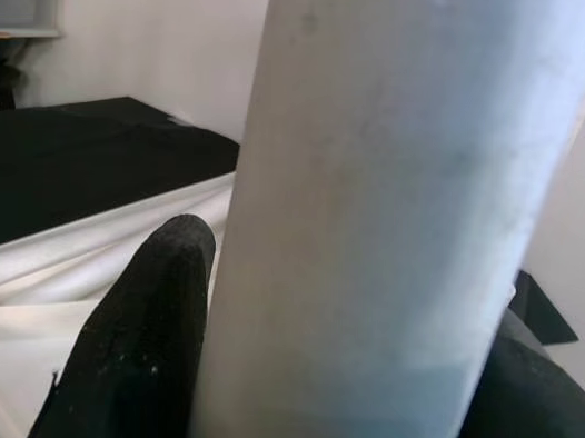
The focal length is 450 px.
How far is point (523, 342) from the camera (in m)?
0.069
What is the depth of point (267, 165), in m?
0.059
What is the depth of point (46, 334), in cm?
36.2
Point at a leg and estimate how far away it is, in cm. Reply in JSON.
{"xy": [392, 175], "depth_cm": 5.4}
